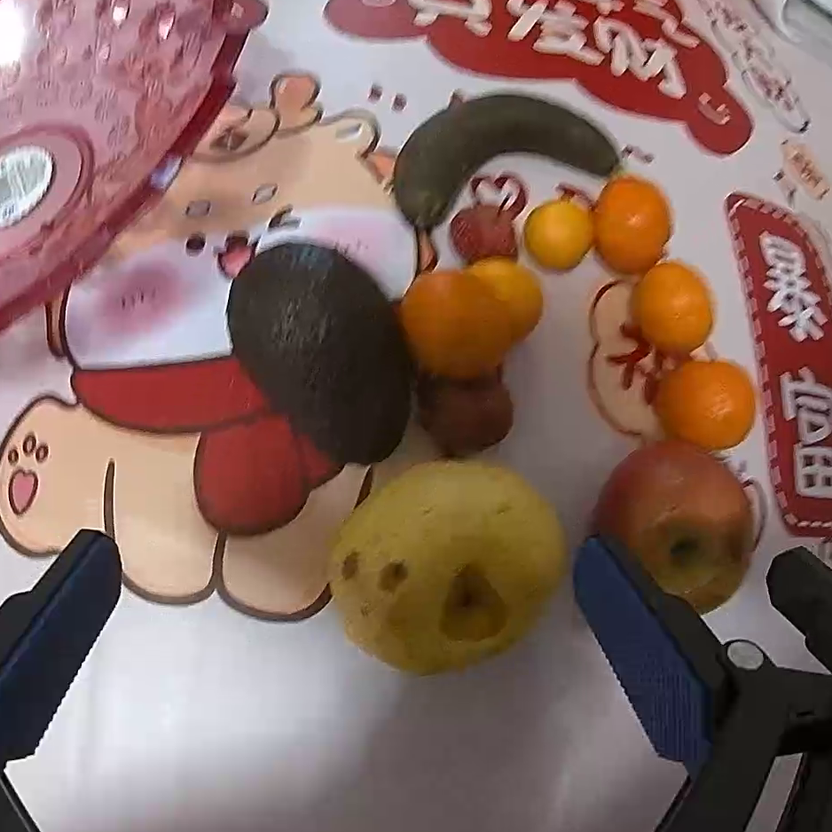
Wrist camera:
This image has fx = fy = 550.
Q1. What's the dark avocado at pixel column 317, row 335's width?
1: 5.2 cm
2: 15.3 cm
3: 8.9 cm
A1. 1

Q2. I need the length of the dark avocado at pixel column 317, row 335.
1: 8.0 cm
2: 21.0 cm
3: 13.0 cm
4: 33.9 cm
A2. 1

